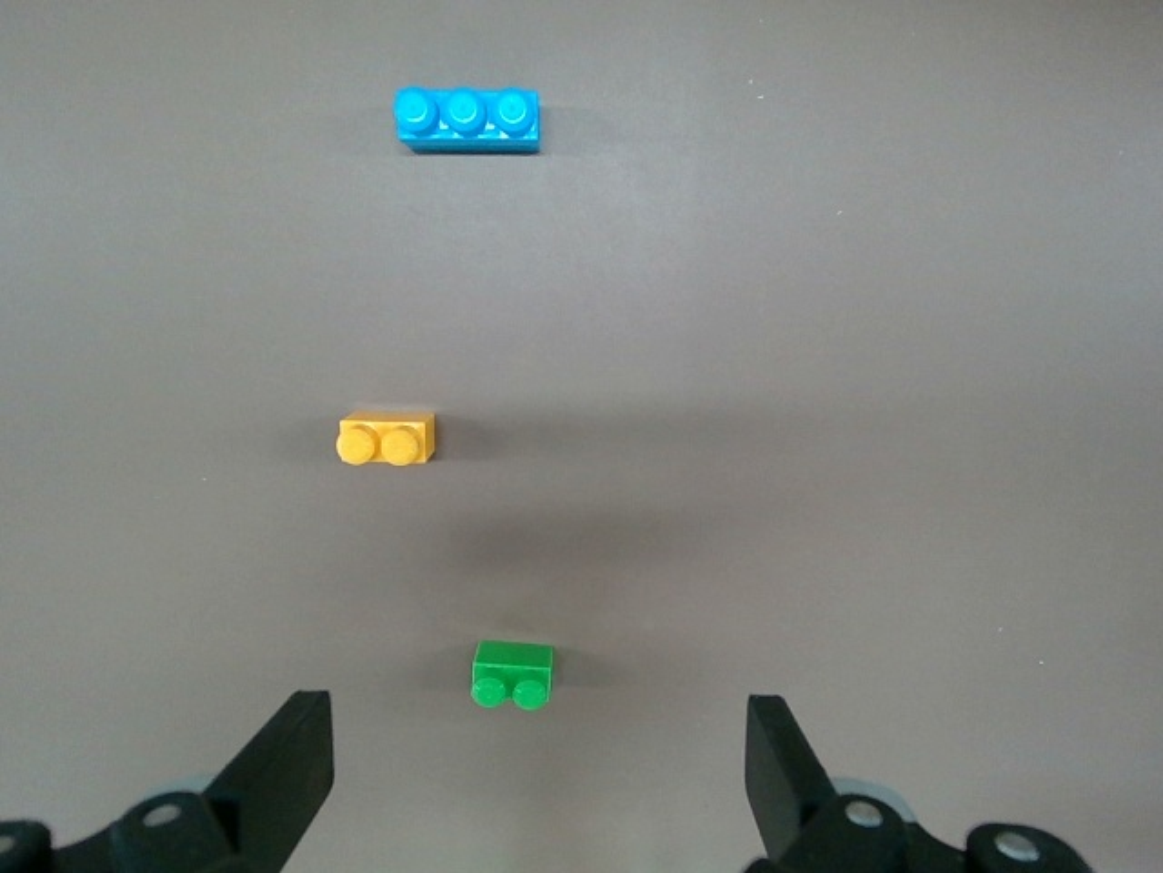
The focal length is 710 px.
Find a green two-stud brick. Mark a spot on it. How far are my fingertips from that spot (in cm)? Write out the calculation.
Where the fingertips would meet: pixel (542, 710), depth: about 16.4 cm
Green two-stud brick: pixel (515, 672), depth: about 56.2 cm
Ahead = object depth - fingertip depth = 56.2 - 16.4 = 39.8 cm
Right of the fingertips: about -4.7 cm
Down from the fingertips: about 11.9 cm
Distance = sqrt(ahead^2 + right^2 + down^2) = sqrt(39.8^2 + (-4.7)^2 + 11.9^2) = 41.8 cm
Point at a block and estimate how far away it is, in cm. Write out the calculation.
Position in the image: (462, 119)
Edges: (396, 118), (538, 121)
Apparent size = sqrt((538 - 396)^2 + (121 - 118)^2) = 142 px
True size: about 9.3 cm
Depth = focal length * true size / apparent size = 710 * 9.3 / 142 = 46.5 cm
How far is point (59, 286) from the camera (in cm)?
51.7
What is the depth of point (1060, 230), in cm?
53.4
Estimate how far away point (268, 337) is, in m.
0.53
